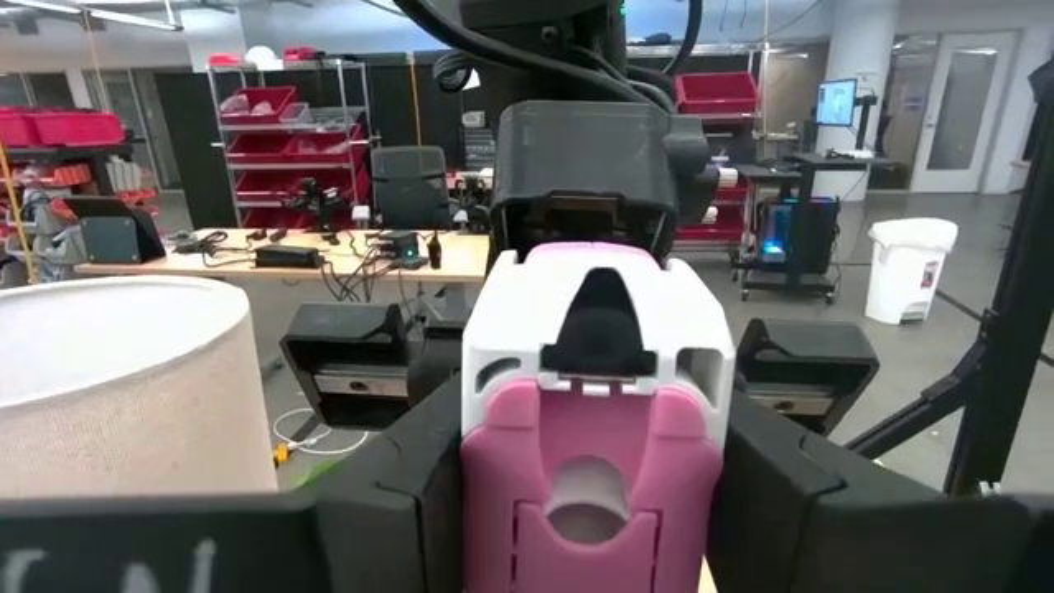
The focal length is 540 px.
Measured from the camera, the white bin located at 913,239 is 3.29m away.
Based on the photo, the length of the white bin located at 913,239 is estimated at 0.64m.
